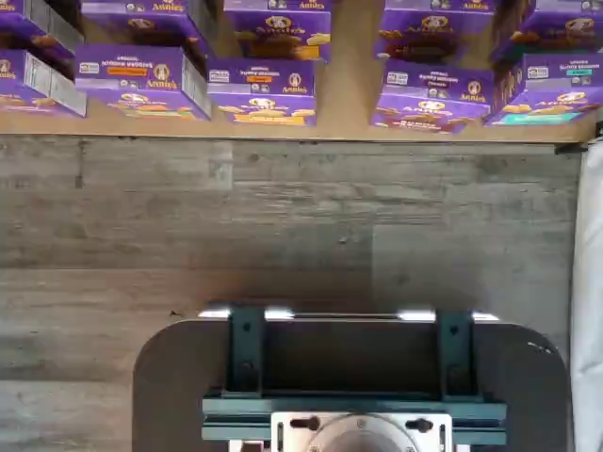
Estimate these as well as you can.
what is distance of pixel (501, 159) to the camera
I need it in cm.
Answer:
Estimated at 98.0 centimetres.
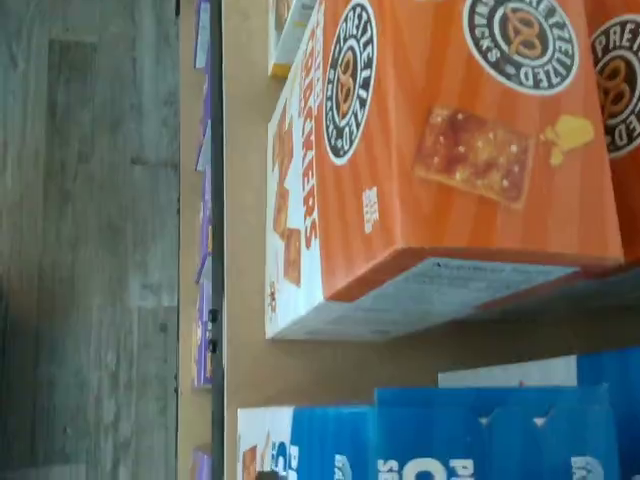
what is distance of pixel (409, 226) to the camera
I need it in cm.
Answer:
Estimated at 16.1 centimetres.
